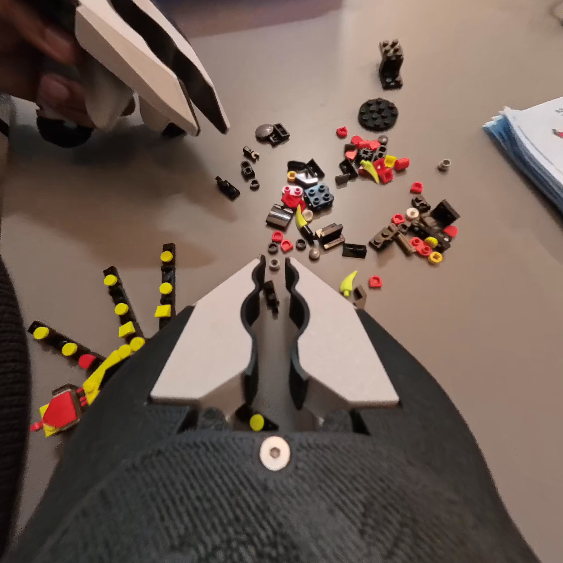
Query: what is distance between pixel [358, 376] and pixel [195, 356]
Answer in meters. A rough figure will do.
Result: Looks like 0.05m.
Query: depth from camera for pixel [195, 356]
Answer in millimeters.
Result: About 74mm from the camera.
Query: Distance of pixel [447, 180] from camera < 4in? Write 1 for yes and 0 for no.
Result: 0
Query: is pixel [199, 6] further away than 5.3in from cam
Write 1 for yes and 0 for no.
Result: 1
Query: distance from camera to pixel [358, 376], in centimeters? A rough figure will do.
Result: 7cm, roughly.
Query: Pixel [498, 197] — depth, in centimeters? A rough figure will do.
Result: It's about 18cm away.
